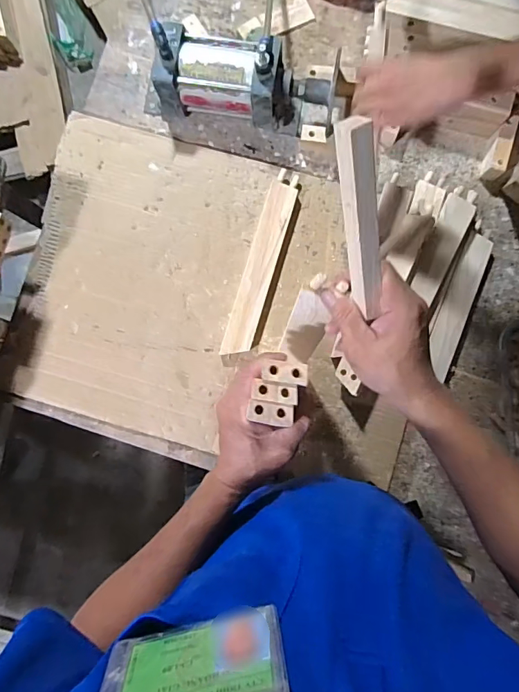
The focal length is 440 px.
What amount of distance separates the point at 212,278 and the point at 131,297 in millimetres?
138

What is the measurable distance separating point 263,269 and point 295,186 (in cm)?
14.7

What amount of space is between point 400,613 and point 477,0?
0.741m

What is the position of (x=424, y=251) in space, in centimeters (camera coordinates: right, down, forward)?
(25.0, -14.3, 67.5)

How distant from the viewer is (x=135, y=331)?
0.732m

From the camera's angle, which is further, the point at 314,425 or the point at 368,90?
the point at 314,425

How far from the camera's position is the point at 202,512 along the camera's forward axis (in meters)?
0.460

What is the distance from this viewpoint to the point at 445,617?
29.9 centimetres

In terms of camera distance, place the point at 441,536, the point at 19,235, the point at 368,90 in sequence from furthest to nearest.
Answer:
the point at 19,235 > the point at 441,536 > the point at 368,90

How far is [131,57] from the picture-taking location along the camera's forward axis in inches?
30.35

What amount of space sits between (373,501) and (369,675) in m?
0.245

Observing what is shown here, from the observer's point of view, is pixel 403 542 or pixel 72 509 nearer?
pixel 403 542

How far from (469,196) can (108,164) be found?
590 millimetres

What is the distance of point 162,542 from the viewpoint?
0.451 metres

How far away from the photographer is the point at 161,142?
0.753 metres

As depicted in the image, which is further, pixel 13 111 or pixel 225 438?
pixel 13 111

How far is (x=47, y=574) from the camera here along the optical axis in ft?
4.868

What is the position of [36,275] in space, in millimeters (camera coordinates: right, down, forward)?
(-375, -119, 748)

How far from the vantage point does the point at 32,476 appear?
1.465 m

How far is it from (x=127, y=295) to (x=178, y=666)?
0.580 metres

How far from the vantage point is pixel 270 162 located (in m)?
0.749

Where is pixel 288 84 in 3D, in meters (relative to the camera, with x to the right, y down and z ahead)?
(0.044, -0.406, 0.689)

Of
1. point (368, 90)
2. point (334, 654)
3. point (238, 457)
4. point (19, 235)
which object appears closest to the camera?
point (334, 654)
